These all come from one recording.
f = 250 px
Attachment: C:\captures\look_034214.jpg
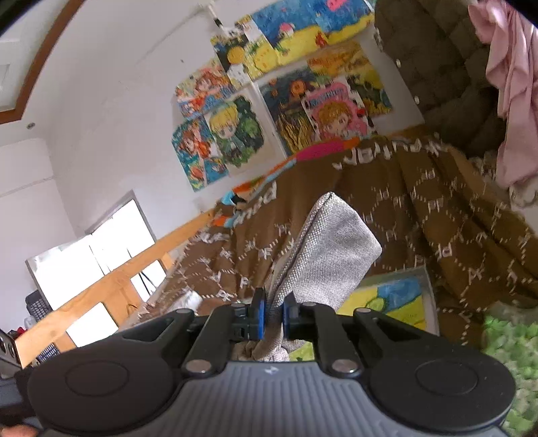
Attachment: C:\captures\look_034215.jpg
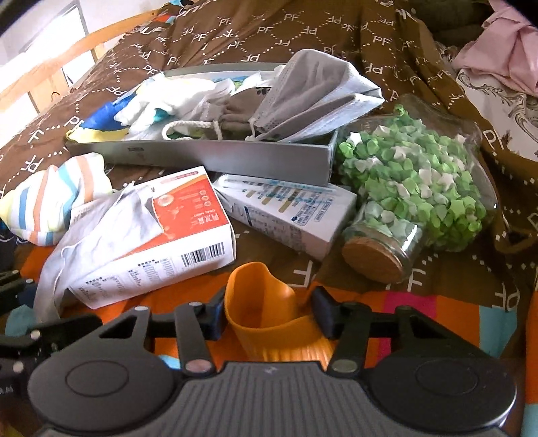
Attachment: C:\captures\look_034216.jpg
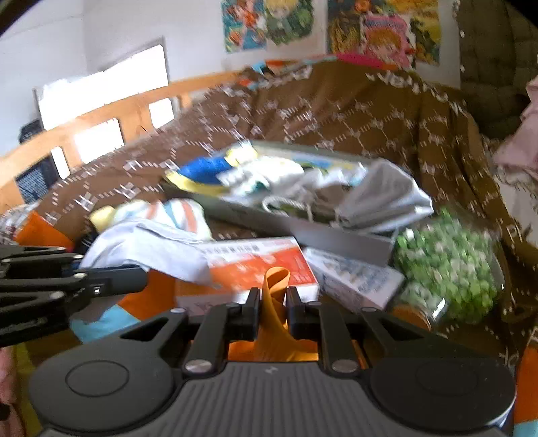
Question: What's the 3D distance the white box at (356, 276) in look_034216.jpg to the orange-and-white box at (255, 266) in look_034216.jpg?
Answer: 104 millimetres.

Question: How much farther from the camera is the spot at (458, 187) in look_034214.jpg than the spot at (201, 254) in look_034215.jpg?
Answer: 250 millimetres.

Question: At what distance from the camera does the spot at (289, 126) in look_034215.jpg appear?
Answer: 162 millimetres.

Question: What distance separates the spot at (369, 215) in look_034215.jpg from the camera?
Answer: 162 millimetres.

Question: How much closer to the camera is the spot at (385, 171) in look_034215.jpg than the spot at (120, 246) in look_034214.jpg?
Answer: 1610 millimetres.

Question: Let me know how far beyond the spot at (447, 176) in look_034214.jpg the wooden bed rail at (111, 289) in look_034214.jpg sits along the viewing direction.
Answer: 111 millimetres.

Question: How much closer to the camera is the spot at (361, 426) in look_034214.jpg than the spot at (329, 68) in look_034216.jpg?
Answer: 591 millimetres.

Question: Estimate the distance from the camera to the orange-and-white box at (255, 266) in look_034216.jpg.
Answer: 237 millimetres.

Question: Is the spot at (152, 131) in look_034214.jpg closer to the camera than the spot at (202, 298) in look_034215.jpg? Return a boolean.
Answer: False

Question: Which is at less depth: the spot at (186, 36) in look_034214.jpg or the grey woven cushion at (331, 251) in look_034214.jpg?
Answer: The grey woven cushion at (331, 251) in look_034214.jpg.

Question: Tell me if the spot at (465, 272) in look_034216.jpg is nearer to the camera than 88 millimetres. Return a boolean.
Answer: False

